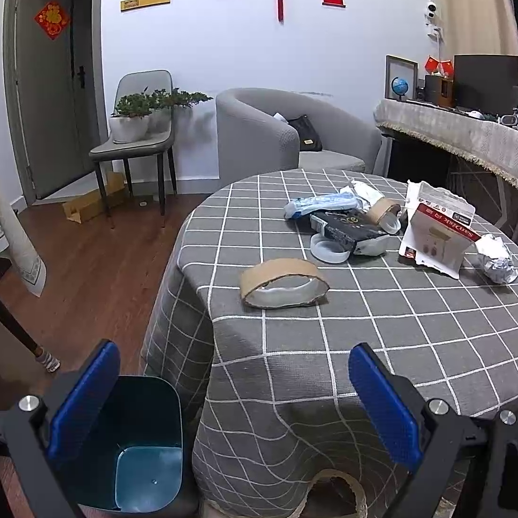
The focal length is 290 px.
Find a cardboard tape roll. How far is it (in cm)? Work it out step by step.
Location: (256, 278)
Edges: (240, 287), (324, 278)
Size in the image = √((324 - 240)² + (287 - 278)²) = 84 px
Physical size ≈ 6.1 cm
Depth = focal length · physical size / size in the image = 290 · 6.1 / 84 = 21.1 cm
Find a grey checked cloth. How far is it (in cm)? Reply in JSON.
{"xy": [282, 416], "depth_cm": 16.6}
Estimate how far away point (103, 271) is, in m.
1.150
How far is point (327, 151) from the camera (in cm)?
135.7
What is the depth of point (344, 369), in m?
0.159
